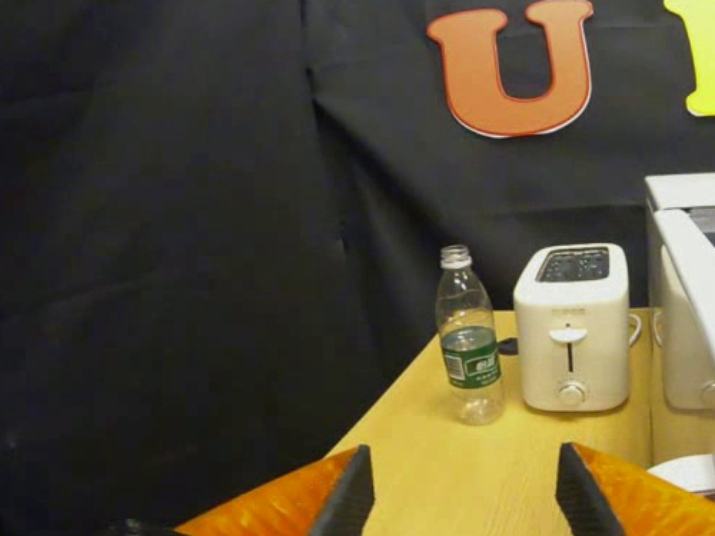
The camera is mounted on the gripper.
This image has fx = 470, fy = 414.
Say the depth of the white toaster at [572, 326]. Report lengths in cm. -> 39 centimetres.
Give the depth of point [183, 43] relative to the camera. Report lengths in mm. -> About 636 millimetres.
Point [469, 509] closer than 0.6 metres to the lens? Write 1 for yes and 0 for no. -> 1
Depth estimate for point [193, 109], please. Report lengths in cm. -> It's about 67 centimetres away.
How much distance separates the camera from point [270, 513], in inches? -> Close to 4 inches.
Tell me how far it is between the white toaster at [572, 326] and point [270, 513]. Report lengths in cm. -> Straight line: 37 centimetres.
